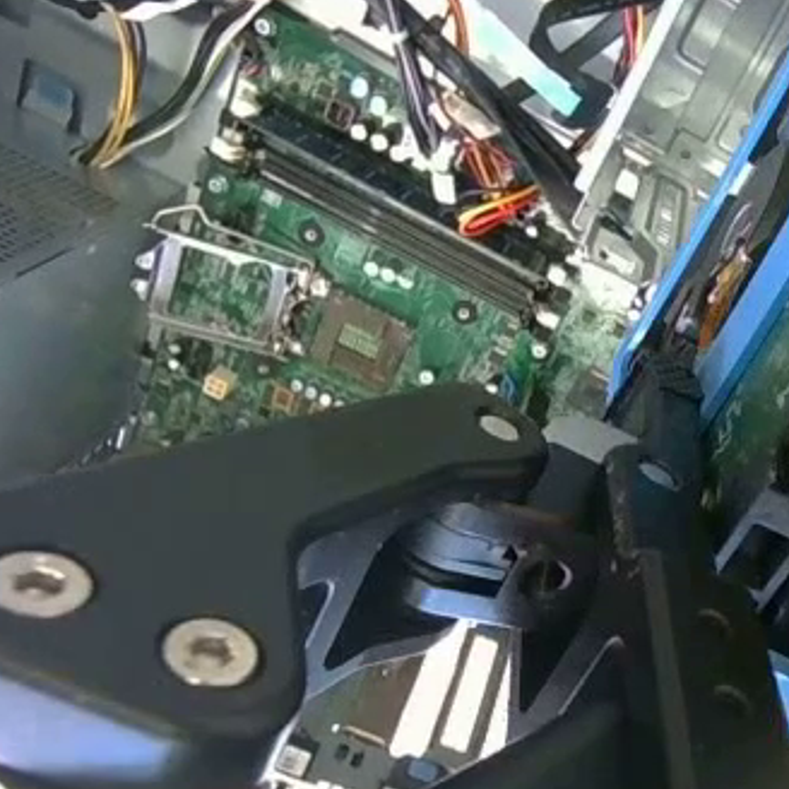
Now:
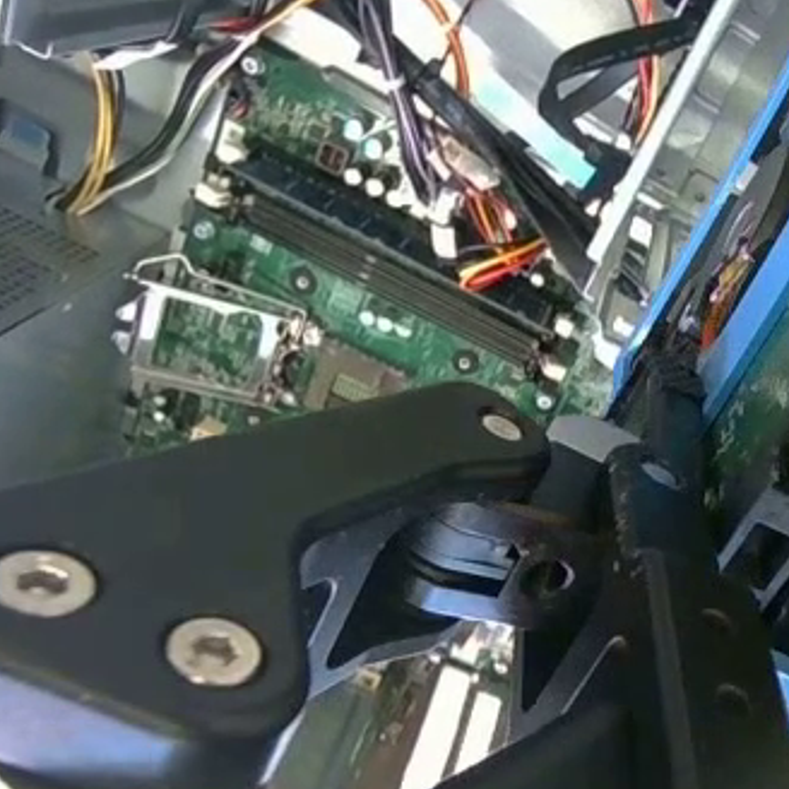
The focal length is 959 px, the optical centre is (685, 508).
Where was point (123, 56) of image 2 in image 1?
[148, 8]
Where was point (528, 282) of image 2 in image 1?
[522, 233]
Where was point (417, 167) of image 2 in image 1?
[419, 118]
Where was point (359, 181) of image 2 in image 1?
[365, 137]
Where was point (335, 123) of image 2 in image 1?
[342, 82]
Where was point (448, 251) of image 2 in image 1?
[448, 197]
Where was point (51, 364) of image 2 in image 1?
[76, 304]
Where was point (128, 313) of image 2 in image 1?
[147, 262]
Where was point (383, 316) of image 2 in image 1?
[387, 267]
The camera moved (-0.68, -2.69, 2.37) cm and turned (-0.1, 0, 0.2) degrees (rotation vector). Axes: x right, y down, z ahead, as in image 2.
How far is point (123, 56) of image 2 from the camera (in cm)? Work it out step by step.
Match in image 1: (148, 8)
Lens distortion: too large to triangulate
Depth ≈ 28.2 cm
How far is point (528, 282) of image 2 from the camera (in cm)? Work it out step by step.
Match in image 1: (522, 233)
Lens distortion: small
With the camera's turn undone = (522, 233) rotated by (0.1, 0, -0.2) degrees = (521, 232)
Shift in y = 232 - 282 = -50 px
Pixels from centre = 232 - 508 = -276 px
Depth = (focal length · move down - pixels from centre · move ahead) / shift = (959 · (-2.69) - (-276) · 2.37) / (-50) = (-2579.71 - (-654.12)) / (-50) = -1925.59 / (-50) = 38.5 cm
